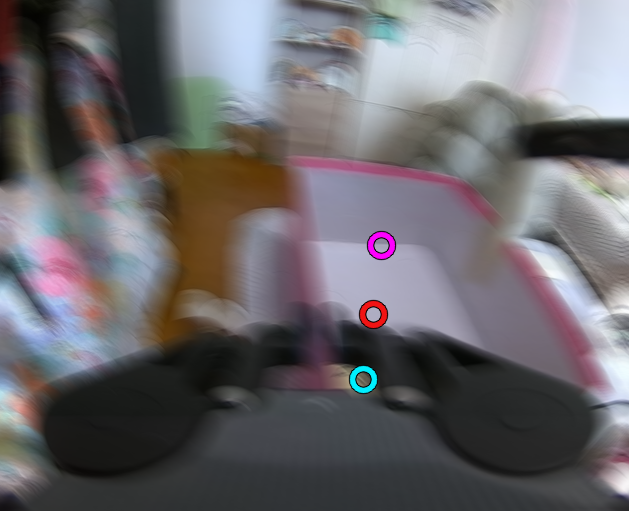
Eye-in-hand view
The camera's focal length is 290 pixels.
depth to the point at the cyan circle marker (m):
0.215
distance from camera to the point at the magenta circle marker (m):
0.373
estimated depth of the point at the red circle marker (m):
0.291
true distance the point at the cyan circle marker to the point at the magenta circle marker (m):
0.196
